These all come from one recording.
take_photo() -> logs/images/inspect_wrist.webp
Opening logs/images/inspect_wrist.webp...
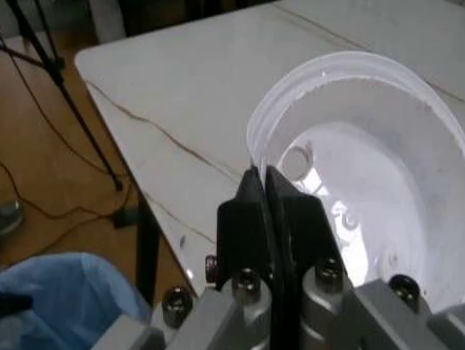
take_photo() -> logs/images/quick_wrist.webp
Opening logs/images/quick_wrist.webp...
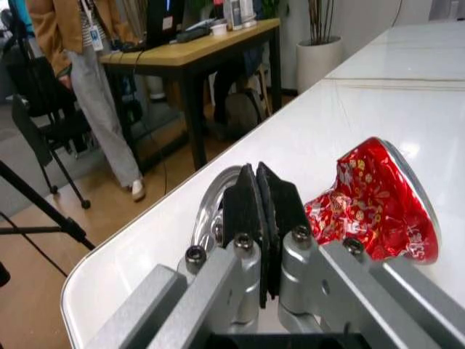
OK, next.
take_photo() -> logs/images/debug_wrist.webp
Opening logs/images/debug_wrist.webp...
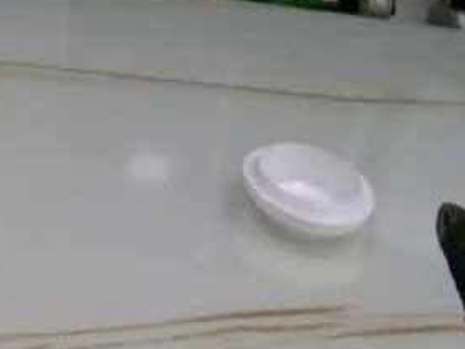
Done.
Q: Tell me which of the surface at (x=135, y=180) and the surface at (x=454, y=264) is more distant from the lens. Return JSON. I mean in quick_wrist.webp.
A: {"answer": "surface at (x=135, y=180)"}
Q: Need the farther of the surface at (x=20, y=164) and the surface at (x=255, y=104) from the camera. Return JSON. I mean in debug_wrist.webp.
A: {"answer": "surface at (x=255, y=104)"}
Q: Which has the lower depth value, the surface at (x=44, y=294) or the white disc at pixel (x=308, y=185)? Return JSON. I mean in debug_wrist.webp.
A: {"answer": "surface at (x=44, y=294)"}
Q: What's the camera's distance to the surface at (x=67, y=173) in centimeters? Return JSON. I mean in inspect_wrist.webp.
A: {"answer_cm": 159.4}
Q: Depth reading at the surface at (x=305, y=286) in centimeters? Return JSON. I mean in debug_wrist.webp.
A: {"answer_cm": 34.7}
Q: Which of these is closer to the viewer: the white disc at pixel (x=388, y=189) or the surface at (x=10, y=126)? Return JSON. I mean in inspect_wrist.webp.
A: {"answer": "white disc at pixel (x=388, y=189)"}
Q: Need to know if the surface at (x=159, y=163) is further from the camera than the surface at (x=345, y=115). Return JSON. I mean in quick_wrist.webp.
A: {"answer": true}
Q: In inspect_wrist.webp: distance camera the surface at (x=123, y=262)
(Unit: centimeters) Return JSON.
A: {"answer_cm": 129.8}
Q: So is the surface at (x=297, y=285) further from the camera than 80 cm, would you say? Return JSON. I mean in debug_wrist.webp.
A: {"answer": false}
